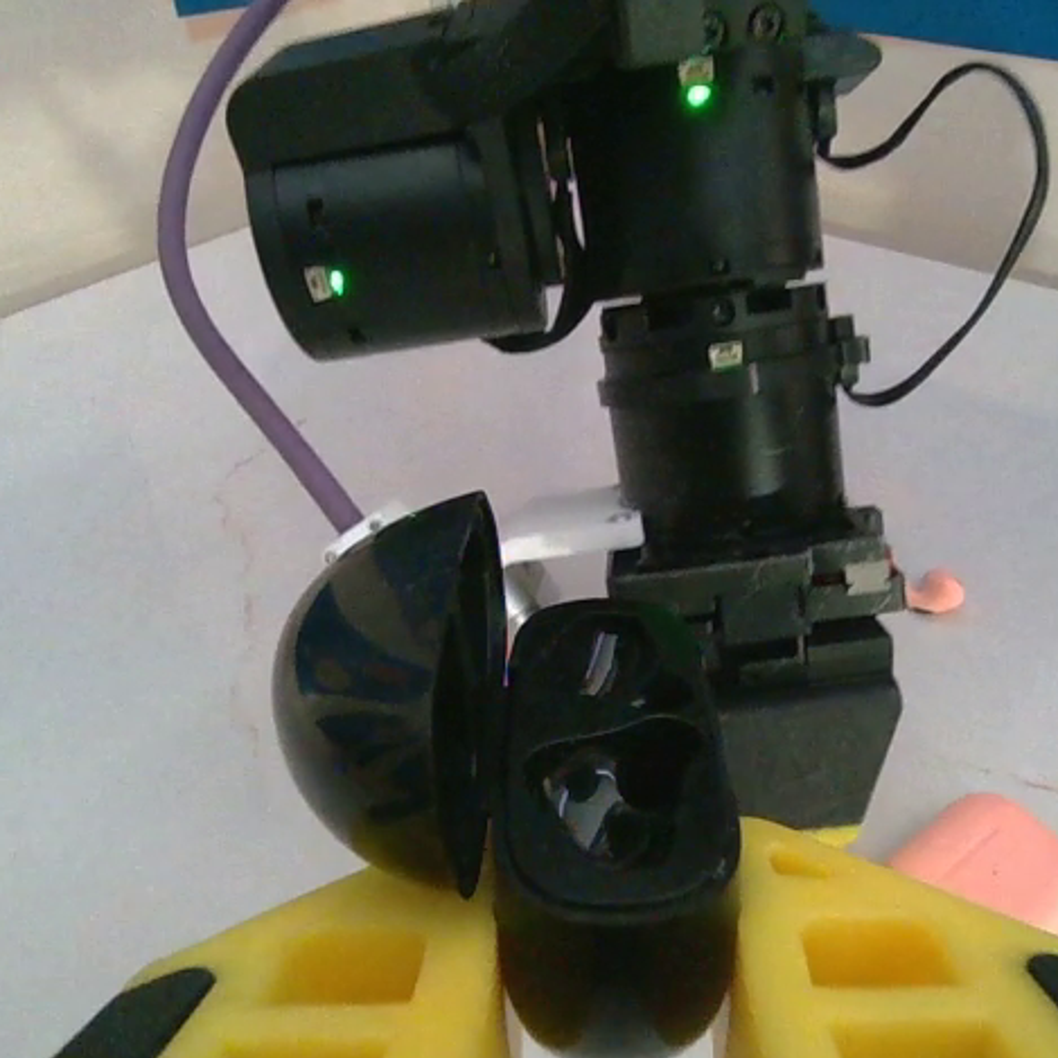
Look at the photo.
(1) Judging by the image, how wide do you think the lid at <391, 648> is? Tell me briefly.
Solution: The lid at <391, 648> measures 2.0 cm across.
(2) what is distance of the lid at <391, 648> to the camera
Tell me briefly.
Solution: The lid at <391, 648> lies at roughly 7.0 cm from the camera.
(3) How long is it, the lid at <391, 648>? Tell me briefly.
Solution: The span of the lid at <391, 648> along its longest direction is 3.0 cm.
